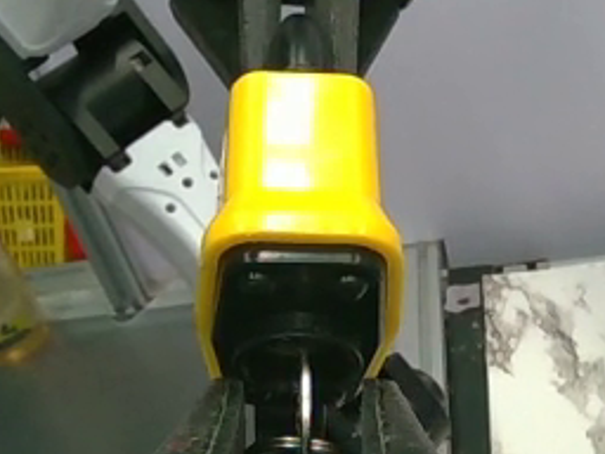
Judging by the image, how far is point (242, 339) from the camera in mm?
136

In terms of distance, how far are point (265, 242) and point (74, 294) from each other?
2.704ft

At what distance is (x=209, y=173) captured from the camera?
0.552 metres

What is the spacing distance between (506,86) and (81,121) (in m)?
0.370

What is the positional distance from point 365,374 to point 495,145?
2.208ft

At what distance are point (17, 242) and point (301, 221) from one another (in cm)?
191.1

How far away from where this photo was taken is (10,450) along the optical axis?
785 mm

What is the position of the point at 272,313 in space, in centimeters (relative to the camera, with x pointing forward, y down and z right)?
(13.4, 1.3, -0.4)

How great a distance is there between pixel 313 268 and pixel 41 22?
0.399m

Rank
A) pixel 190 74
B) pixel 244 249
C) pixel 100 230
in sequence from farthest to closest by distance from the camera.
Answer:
pixel 100 230 → pixel 190 74 → pixel 244 249

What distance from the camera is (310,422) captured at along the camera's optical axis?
0.133 metres

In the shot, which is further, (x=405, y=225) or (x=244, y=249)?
(x=405, y=225)

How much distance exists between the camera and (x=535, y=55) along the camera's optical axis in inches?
28.71

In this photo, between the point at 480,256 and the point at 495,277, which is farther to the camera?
the point at 480,256

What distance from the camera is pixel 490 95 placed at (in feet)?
2.484

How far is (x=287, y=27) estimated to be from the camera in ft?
0.559

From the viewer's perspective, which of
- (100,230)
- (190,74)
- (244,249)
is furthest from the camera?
(100,230)

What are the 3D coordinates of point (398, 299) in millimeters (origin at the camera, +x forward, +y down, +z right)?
(138, 11, 14)

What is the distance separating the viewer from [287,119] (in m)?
0.140

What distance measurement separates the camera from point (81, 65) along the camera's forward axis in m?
0.528

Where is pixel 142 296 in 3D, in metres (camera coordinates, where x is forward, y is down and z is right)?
(0.883, 0.066, -0.150)

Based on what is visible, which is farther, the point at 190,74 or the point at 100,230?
the point at 100,230
